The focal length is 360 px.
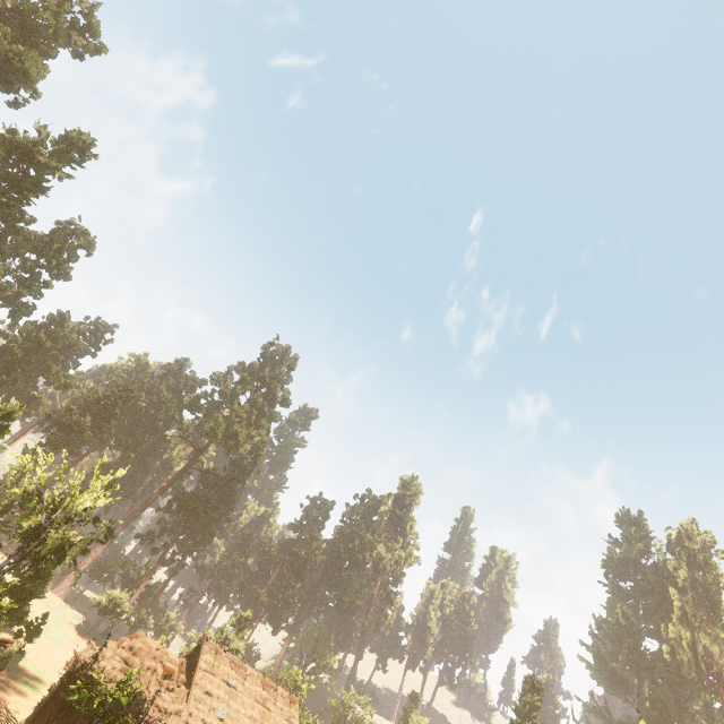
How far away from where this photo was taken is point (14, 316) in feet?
142

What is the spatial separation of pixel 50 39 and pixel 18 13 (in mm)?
2799

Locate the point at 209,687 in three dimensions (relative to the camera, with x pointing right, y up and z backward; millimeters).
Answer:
(-12439, -26588, -29594)

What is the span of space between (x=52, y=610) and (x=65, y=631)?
477 cm

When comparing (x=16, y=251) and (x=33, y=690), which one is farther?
(x=16, y=251)

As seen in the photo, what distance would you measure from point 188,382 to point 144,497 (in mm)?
26011

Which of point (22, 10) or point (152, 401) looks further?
point (152, 401)

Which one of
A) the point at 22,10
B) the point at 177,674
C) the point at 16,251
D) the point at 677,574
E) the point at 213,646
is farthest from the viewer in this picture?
the point at 677,574

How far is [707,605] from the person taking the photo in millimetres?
67312

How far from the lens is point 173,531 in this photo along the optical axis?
5741 cm

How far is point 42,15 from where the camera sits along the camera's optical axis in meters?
36.2

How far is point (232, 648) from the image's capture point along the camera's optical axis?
135 ft

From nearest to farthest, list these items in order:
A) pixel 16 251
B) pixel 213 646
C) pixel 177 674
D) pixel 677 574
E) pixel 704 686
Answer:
pixel 177 674 < pixel 213 646 < pixel 16 251 < pixel 704 686 < pixel 677 574

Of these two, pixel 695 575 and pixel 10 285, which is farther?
pixel 695 575

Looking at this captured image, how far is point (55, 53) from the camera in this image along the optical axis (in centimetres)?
3881

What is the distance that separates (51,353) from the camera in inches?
2116

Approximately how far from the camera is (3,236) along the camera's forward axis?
4106 cm

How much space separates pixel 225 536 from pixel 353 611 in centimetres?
3115

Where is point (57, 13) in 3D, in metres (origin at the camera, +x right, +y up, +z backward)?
(-32.16, 36.82, -38.19)

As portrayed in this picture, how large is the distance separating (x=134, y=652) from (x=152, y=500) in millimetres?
38708

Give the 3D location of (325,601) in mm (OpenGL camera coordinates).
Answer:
(-7922, -51553, -78000)

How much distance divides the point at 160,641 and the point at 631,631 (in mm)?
87174

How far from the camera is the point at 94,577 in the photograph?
59625 millimetres
